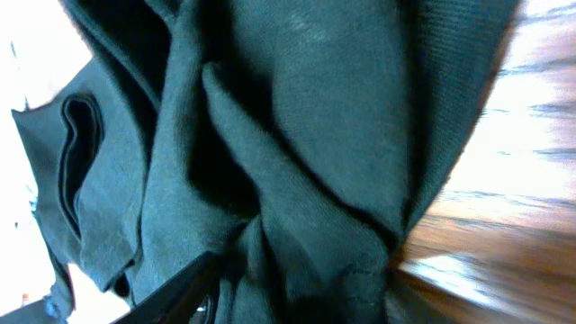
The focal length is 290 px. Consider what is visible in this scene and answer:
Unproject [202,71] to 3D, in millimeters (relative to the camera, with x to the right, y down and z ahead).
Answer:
(-29, -31, 102)

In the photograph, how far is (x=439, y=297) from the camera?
3.18 inches

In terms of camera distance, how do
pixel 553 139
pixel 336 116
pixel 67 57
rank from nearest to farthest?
1. pixel 553 139
2. pixel 336 116
3. pixel 67 57

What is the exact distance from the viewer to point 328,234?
3.22 inches

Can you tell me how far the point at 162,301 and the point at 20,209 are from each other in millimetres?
625

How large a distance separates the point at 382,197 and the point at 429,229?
16 mm

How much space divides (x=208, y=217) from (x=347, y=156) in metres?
0.052

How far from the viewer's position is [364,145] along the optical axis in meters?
0.077

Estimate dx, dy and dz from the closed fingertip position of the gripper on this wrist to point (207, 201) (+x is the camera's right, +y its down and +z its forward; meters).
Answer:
(-0.027, -0.021, 0.006)

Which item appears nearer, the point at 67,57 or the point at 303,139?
the point at 303,139

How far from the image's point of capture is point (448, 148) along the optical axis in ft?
0.231

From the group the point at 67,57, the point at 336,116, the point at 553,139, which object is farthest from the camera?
the point at 67,57

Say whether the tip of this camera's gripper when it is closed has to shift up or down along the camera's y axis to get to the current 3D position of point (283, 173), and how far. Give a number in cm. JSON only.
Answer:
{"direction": "up", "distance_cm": 3.1}

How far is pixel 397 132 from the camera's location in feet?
0.236

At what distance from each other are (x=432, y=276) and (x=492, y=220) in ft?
0.076

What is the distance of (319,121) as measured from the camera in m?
0.083

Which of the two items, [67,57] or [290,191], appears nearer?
[290,191]

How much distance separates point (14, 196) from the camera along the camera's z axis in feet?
1.613

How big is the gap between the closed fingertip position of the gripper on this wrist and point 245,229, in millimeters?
18

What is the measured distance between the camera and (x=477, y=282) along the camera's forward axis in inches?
2.91

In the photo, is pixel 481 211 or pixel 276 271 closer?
pixel 481 211

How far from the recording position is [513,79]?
0.060m

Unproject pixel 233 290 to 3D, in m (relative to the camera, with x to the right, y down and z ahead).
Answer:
(-0.017, 0.043, 0.096)

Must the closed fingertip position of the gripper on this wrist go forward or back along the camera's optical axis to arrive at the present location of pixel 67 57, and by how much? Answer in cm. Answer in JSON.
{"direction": "forward", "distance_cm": 16.3}

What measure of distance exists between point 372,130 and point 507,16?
0.116 ft

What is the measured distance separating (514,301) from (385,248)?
0.031 m

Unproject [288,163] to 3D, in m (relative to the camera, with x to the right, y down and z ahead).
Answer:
(0.001, 0.001, 0.088)
